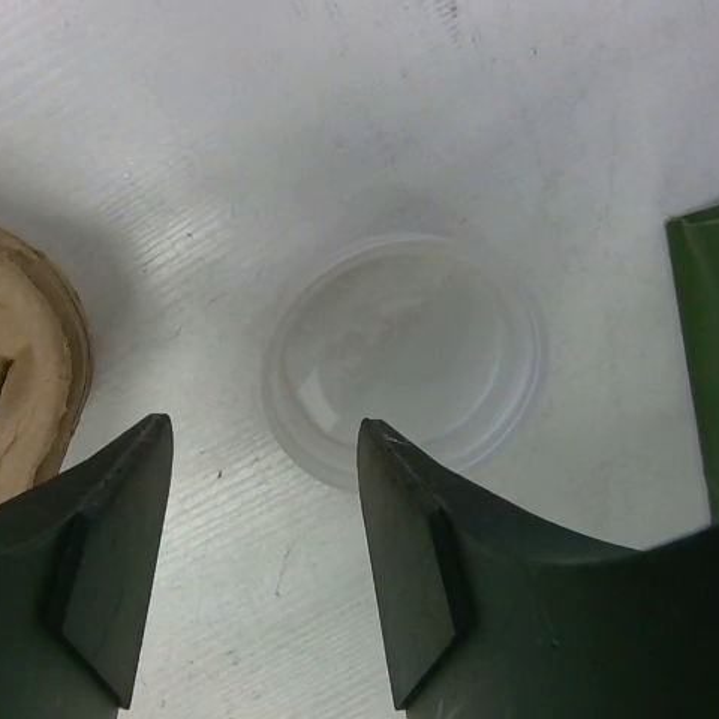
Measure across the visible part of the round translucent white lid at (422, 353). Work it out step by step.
Actual size ≈ 10.2 cm
Opposite edges: (260, 382), (541, 333)
Size in the image = √((541 - 260)² + (382 - 333)²) = 285 px
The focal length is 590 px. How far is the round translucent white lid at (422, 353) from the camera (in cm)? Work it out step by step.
Distance from the camera = focal length × actual size / size in the image = 590 × 10.2 / 285 = 21.1 cm
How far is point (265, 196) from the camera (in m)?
0.203
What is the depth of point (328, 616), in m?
0.239
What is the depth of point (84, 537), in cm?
8.4
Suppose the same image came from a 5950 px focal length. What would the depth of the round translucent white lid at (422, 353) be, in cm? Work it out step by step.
Distance from the camera = focal length × actual size / size in the image = 5950 × 10.2 / 285 = 212.9 cm
